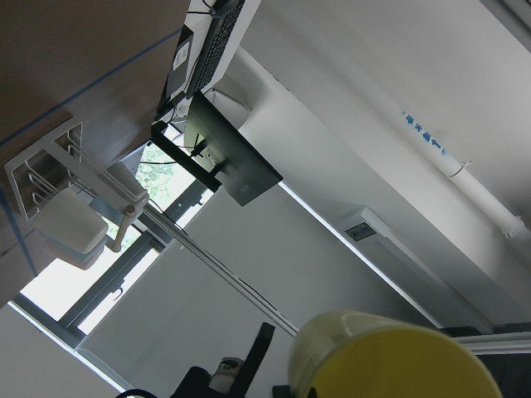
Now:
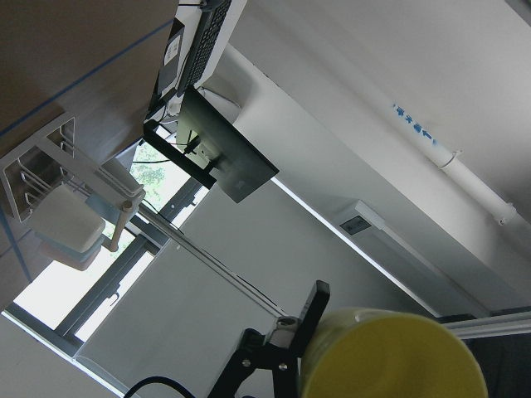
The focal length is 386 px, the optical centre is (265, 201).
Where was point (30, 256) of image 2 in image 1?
[35, 252]
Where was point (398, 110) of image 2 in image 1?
[408, 118]
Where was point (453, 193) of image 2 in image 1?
[460, 204]
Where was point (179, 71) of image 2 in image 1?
[188, 75]
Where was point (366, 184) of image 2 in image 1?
[372, 191]
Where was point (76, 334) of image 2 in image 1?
[79, 327]
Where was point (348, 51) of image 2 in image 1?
[360, 58]
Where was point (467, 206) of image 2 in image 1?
[474, 218]
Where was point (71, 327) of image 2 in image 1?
[74, 319]
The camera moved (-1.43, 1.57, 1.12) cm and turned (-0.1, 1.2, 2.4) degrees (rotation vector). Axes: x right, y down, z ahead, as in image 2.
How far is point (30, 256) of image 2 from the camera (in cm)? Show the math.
Same point in image 1: (35, 252)
Lens distortion: small
Without the rotation = (35, 252) rotated by (0.1, -1.2, -2.4) degrees = (26, 262)
Shift in y = 262 - 256 = 6 px, too small to triangulate
Estimated depth: about 94.9 cm
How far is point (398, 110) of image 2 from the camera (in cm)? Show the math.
Same point in image 1: (408, 118)
Lens distortion: small
Without the rotation = (408, 118) rotated by (0.1, -1.2, -2.4) degrees = (395, 112)
Shift in x = 395 - 398 = -3 px, too small to triangulate
Estimated depth: about 243.7 cm
